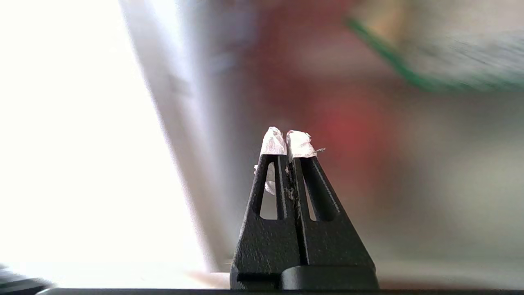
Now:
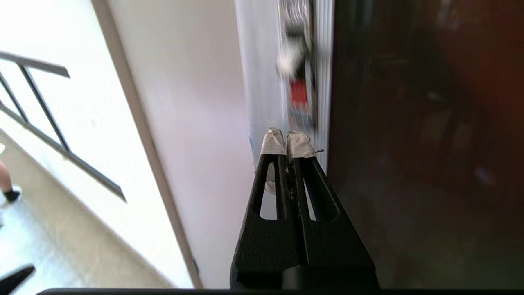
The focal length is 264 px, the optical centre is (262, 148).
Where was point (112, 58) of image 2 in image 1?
out of view
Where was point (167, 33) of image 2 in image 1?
out of view
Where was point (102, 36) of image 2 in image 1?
out of view
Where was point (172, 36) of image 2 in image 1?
out of view
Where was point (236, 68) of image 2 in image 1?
out of view
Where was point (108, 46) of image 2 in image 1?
out of view
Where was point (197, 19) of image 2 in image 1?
out of view
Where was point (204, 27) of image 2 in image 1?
out of view
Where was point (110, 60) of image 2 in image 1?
out of view
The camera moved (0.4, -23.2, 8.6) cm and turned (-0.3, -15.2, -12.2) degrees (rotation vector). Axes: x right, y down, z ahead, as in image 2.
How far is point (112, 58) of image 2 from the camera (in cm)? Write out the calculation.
Same point in image 1: out of view, so can't triangulate
Depth ≈ 72.7 cm
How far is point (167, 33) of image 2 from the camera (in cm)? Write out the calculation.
Same point in image 1: out of view, so can't triangulate
Depth ≈ 56.9 cm
